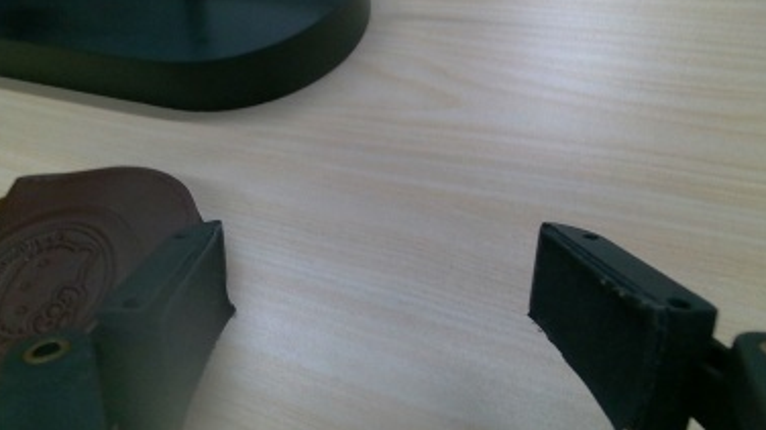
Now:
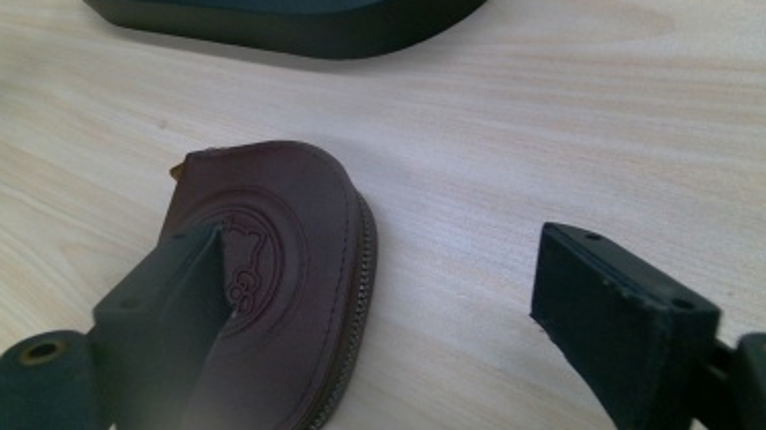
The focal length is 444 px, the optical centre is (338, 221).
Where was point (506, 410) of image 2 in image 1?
[341, 418]
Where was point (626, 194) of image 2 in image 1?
[434, 220]
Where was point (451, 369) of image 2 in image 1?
[288, 385]
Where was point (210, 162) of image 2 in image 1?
[42, 185]
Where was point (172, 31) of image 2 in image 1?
[19, 75]
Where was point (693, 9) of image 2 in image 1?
[470, 93]
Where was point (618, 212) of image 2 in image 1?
[429, 234]
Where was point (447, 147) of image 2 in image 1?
[289, 185]
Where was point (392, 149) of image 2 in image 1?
[239, 186]
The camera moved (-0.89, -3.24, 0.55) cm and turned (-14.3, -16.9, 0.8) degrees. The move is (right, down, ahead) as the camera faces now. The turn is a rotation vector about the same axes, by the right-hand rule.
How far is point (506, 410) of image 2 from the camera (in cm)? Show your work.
In image 1: (341, 418)
Lens distortion: small
Corrected for the turn = (341, 418) rotated by (14.3, 16.9, -0.8) degrees = (473, 301)
Shift in y = 301 − 410 = -109 px
Pixels from centre = 301 − 221 = 80 px
Depth = (focal length × move down − pixels from centre × move ahead) / shift = (444 × (-3.24) − 80 × 0.55) / (-109) = (-1438.56 − 44) / (-109) = -1482.56 / (-109) = 13.6 cm
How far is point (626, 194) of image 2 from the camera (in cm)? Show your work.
In image 1: (434, 220)
Lens distortion: small
Corrected for the turn = (434, 220) rotated by (14.3, 16.9, -0.8) degrees = (591, 96)
Shift in y = 96 − 194 = -98 px
Pixels from centre = 96 − 221 = -125 px
Depth = (focal length × move down − pixels from centre × move ahead) / shift = (444 × (-3.24) − (-125) × 0.55) / (-98) = (-1438.56 − (-68.75)) / (-98) = -1369.81 / (-98) = 14.0 cm
